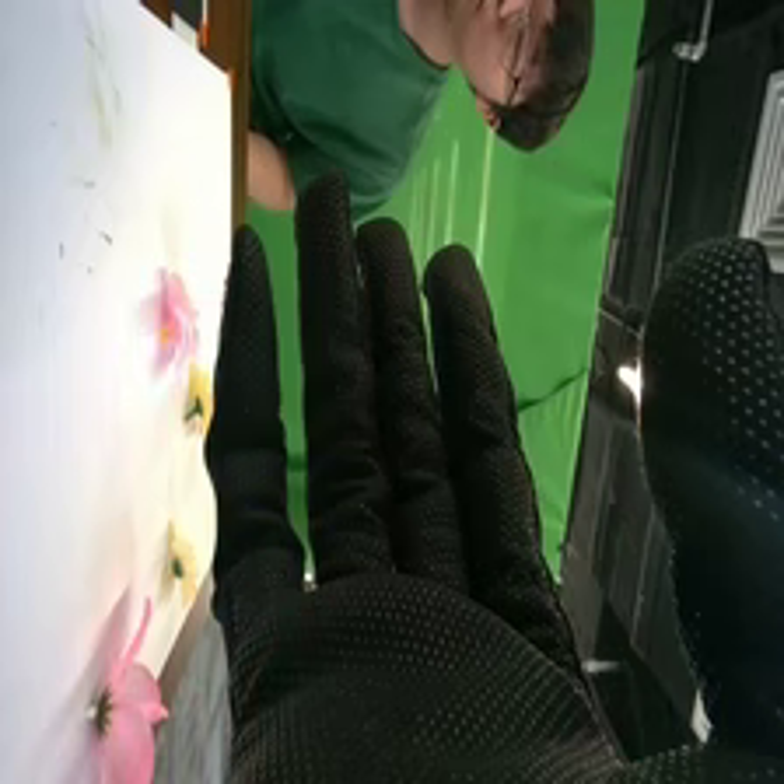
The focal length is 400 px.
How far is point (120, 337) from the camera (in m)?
0.254
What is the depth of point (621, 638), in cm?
236.0
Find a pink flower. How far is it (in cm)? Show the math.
Position in the image: (127, 712)
Opposite edges: (100, 696), (159, 689)
Size in pixels = √((159 - 100)² + (696 - 689)²) = 59 px
Real size ≈ 3.7 cm
Depth = focal length × real size / size in pixels = 400 × 3.7 / 59 = 25.1 cm
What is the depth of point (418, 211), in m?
1.335
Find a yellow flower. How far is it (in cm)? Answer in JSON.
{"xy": [201, 386], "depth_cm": 35.8}
